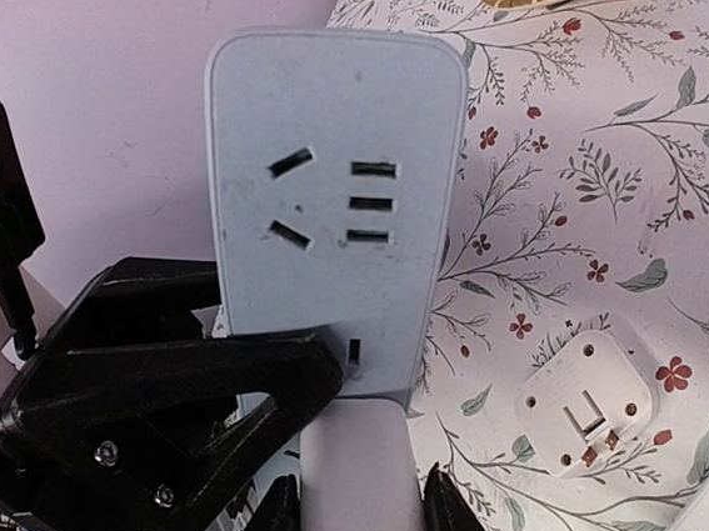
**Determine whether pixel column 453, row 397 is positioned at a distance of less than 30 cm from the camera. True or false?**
true

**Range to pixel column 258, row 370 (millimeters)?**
Approximately 85 mm.

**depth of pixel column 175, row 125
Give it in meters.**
Close to 0.572 m.

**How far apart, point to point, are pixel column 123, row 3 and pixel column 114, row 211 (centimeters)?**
The distance is about 31.2 cm.

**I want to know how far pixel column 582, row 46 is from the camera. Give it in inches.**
Maybe 9.1 in.

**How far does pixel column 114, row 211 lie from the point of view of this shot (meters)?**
It's roughly 0.554 m from the lens.

